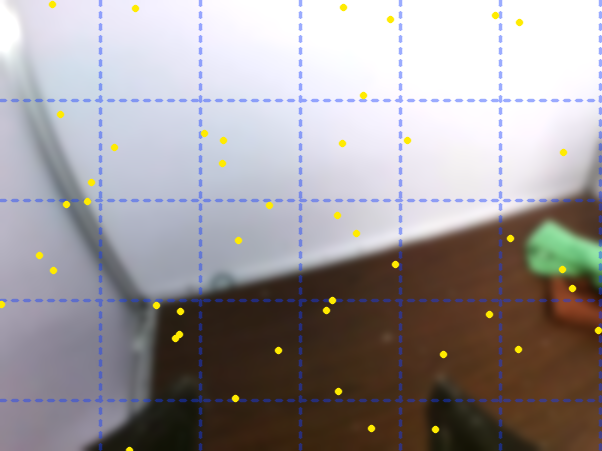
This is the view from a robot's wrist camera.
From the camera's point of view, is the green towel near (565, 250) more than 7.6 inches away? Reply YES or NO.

YES

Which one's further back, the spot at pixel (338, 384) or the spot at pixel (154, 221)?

the spot at pixel (154, 221)

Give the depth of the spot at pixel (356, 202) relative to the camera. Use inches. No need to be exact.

roughly 21 inches

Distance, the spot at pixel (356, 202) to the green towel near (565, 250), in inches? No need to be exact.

roughly 16 inches

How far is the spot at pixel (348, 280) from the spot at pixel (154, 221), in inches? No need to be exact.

roughly 13 inches

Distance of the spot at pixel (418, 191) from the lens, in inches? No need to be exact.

roughly 22 inches

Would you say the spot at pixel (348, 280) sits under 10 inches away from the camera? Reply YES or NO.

NO

